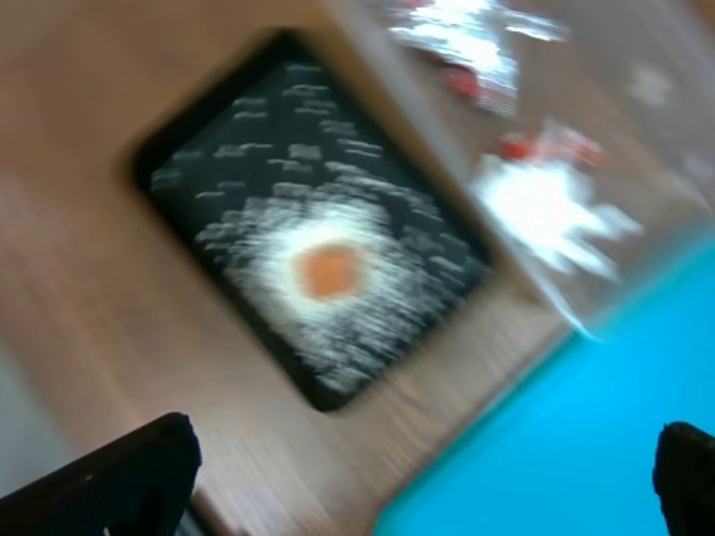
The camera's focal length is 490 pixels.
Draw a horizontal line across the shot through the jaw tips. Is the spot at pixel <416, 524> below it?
Yes
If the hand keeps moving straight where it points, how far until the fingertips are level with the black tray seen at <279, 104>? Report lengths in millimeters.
Approximately 365 millimeters
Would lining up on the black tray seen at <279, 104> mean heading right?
No
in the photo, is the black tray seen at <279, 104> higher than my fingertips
Yes
